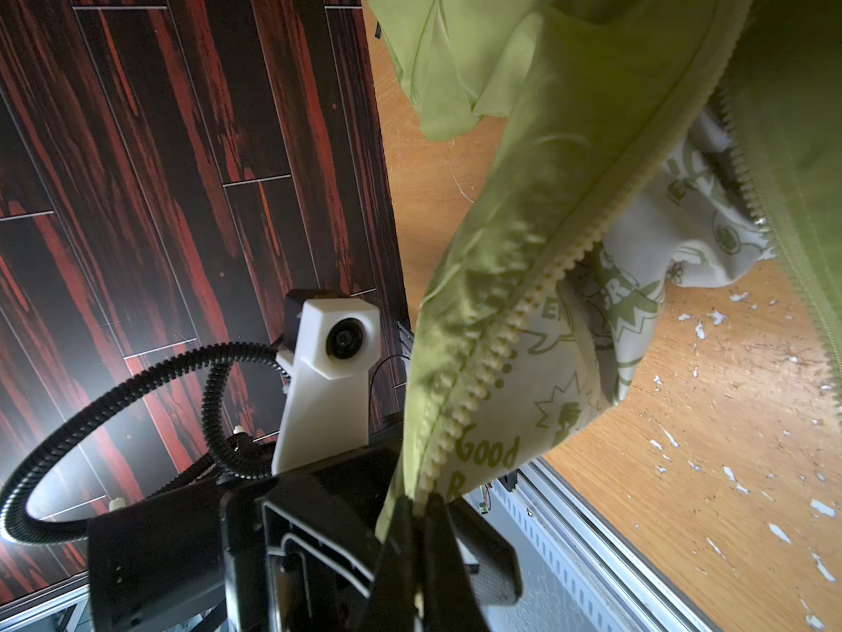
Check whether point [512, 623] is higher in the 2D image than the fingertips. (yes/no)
No.

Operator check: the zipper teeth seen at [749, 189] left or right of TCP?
Right.

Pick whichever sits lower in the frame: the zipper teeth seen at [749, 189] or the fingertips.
The fingertips.

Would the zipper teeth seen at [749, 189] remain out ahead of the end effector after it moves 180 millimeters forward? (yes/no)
No.

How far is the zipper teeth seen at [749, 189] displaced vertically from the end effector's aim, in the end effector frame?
Up: 65 millimeters.

